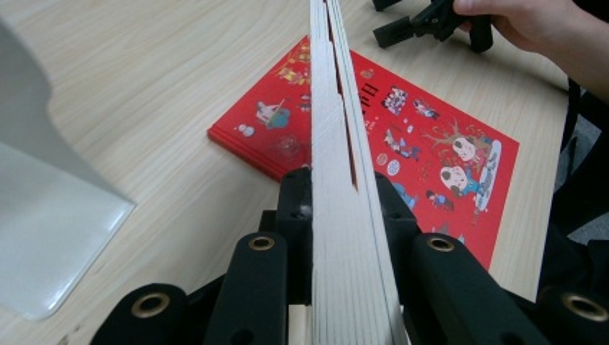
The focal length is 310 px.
<question>Work out how far point <305, 22> is from the camera's viewpoint. (Unit: m)</question>
<answer>0.365 metres</answer>
<question>Could you work out the distance between point <440, 170> and point <332, 168>, in m?</question>
<answer>0.219 metres</answer>
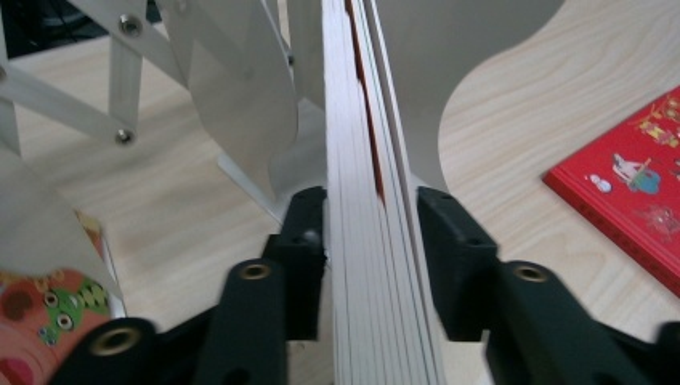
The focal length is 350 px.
<question>Work out how far point <225, 188> is from the camera's viewpoint. (Unit: m)</question>
<answer>0.219 metres</answer>
<question>Could you work out the distance between point <233, 167> and point <597, 300>, in m?</question>
<answer>0.227 metres</answer>
